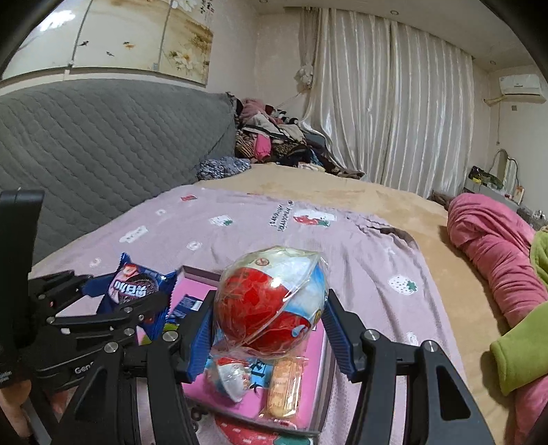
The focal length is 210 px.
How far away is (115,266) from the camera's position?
388 mm

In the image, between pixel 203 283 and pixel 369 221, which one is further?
pixel 369 221

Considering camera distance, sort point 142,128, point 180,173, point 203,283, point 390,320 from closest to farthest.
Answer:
point 390,320
point 203,283
point 142,128
point 180,173

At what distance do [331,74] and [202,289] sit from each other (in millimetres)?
2587

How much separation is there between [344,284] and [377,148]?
7.620 feet

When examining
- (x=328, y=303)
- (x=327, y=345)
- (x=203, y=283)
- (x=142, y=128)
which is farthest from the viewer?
(x=142, y=128)

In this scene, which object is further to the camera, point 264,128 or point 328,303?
point 264,128

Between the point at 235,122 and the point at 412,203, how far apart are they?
1477 millimetres

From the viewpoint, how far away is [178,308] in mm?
303

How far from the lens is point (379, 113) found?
201.9cm

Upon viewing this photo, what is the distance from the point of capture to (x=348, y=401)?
0.619 feet

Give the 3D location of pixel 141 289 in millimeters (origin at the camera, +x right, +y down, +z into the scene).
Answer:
(-116, 56, 152)

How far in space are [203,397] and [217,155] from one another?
1400mm

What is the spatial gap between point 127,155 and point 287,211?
697mm

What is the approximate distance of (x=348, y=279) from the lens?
0.412 meters

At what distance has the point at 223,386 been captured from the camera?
0.181m

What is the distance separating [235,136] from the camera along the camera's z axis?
5.388ft

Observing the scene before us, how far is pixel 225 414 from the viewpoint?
16.1 cm

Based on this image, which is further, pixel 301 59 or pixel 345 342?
pixel 301 59

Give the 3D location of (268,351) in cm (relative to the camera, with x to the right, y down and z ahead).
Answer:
(-0.2, 5.7, 8.1)

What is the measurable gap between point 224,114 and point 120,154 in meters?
0.983

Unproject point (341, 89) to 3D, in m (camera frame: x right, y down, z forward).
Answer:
(0.777, -1.557, 2.018)

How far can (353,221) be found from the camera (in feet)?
2.314
